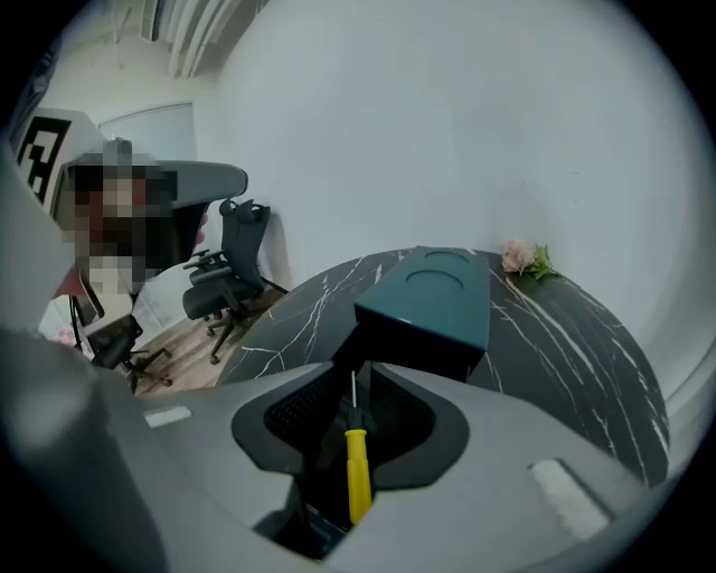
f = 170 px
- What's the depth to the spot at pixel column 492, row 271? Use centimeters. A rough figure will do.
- ~35cm
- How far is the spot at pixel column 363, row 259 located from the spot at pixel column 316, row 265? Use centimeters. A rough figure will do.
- ~62cm
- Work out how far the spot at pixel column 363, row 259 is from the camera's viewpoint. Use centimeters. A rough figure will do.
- ~48cm
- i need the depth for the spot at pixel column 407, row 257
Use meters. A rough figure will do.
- ~0.30m
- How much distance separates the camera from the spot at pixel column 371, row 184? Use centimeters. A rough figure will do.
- ~58cm
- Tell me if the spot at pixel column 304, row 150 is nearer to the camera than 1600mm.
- Yep
